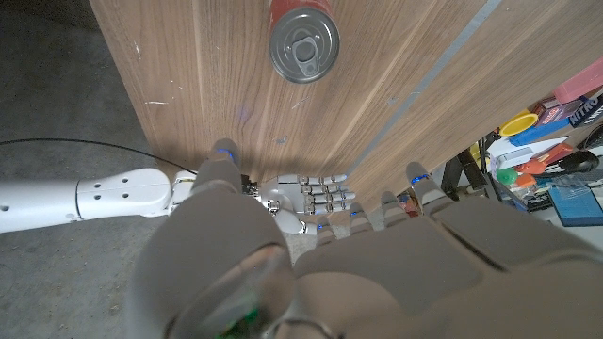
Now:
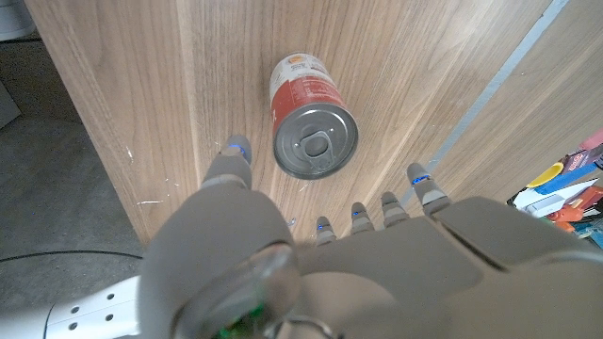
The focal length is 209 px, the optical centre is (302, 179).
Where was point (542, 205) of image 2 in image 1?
[512, 156]
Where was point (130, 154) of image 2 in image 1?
[138, 50]
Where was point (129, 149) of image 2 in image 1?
[137, 44]
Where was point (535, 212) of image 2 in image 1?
[505, 162]
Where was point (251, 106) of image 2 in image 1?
[250, 12]
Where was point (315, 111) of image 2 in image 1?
[305, 16]
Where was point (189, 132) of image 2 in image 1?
[193, 33]
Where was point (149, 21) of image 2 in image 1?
out of view
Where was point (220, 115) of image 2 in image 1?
[221, 18]
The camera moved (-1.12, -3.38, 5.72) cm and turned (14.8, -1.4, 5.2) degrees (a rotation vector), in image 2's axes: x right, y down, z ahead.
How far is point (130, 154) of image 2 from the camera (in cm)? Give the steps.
In image 1: (138, 50)
Lens distortion: small, but non-square pixels can throw off triangulation
Depth ~ 26.0 cm
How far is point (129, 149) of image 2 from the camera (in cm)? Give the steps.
In image 1: (137, 44)
Lens distortion: small, but non-square pixels can throw off triangulation
Depth ~ 25.4 cm
